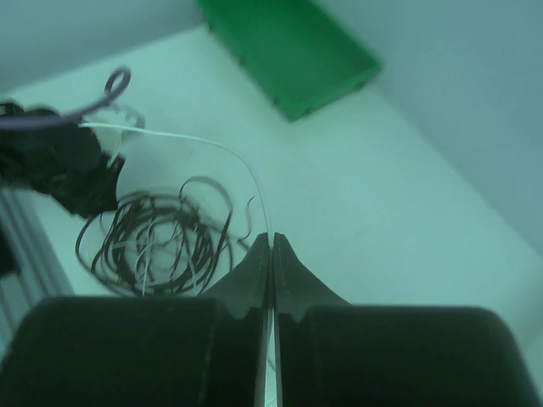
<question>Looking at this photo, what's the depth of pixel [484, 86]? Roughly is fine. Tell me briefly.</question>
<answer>Roughly 564 mm.</answer>
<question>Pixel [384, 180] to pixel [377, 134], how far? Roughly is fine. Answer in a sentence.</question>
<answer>I get 117 mm.</answer>
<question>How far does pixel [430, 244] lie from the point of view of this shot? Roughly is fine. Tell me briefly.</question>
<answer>Close to 624 mm.</answer>
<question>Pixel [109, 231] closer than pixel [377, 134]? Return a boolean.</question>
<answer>true</answer>
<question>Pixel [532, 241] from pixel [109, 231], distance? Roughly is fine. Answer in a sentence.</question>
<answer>They're about 777 mm apart.</answer>
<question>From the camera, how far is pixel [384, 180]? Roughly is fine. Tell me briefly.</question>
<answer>Maybe 676 mm.</answer>
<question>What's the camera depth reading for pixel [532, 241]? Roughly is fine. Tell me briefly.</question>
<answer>Maybe 637 mm.</answer>
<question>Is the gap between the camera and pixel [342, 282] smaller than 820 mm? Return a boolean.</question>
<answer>true</answer>
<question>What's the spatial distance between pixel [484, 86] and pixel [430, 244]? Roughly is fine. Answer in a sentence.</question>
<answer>They're about 291 mm apart.</answer>
